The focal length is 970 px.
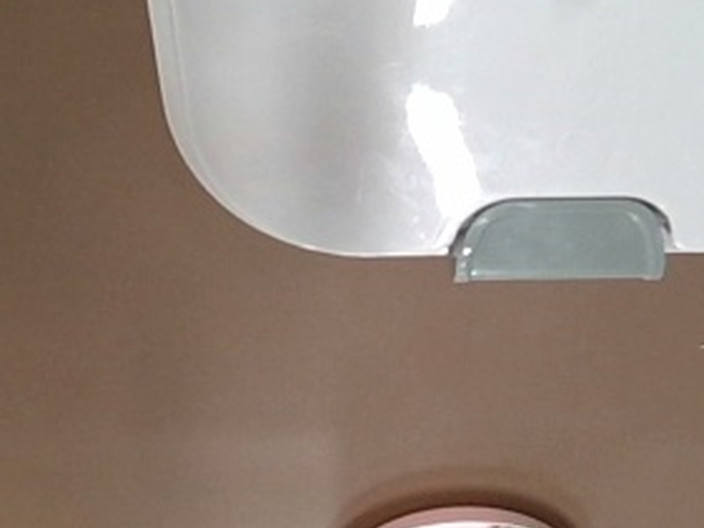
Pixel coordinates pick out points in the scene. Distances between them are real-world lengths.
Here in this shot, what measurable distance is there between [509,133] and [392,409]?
0.326 metres

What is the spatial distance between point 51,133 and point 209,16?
0.222 meters

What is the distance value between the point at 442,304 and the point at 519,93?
0.265 m

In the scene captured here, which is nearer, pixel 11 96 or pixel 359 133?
pixel 359 133

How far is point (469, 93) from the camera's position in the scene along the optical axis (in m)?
0.273

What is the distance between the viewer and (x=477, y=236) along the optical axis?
11.82 inches

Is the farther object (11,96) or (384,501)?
(384,501)

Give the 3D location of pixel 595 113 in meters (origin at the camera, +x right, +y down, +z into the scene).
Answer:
(0.067, -0.042, 0.278)

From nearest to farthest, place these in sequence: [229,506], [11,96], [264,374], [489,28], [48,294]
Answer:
[489,28]
[11,96]
[48,294]
[264,374]
[229,506]

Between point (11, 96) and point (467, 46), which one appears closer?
point (467, 46)

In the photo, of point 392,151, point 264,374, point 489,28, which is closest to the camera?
point 489,28

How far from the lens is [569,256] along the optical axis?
0.303m

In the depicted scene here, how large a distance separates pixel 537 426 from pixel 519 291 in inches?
4.43

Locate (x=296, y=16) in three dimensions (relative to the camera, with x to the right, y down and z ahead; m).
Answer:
(-0.015, -0.065, 0.257)

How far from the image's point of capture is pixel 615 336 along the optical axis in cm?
54.9

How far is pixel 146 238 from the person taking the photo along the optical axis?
1.617ft

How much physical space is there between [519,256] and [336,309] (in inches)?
9.23

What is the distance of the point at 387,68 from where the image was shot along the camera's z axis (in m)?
0.267

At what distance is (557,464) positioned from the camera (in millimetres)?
620

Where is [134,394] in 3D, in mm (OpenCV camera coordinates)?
(-130, 78, 568)

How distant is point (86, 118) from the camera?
44.7 cm

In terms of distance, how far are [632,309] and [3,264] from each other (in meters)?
0.337

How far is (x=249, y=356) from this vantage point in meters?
0.550
